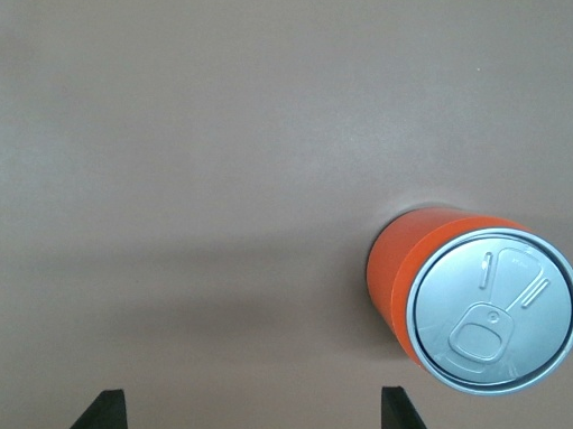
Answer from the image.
Is the can positioned less than 510 mm from the arm's fingertips? Write 1 for yes and 0 for no. -> 1
